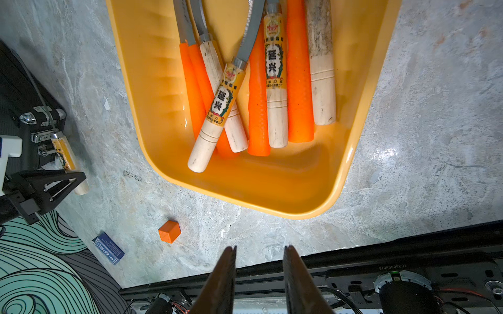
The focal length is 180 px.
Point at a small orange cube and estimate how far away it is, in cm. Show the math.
Pixel: (170, 231)
Edges: (163, 224), (176, 238)
Span in the image = √((176 - 163)² + (238 - 224)²) = 19 px
Actual span ≈ 4.0 cm
Depth = focal length · actual span / span in the image = 180 · 4.0 / 19 = 37.9 cm
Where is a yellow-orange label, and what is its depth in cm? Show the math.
Pixel: (275, 38)
Edges: (265, 51), (285, 50)
Span in the image = √((285 - 265)² + (51 - 50)²) = 20 px
Actual span ≈ 2.1 cm
Depth = focal length · actual span / span in the image = 180 · 2.1 / 20 = 18.9 cm
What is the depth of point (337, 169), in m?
0.162
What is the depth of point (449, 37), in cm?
15.5
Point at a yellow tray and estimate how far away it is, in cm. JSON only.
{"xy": [289, 184], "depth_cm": 22.1}
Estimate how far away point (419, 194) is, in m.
0.208
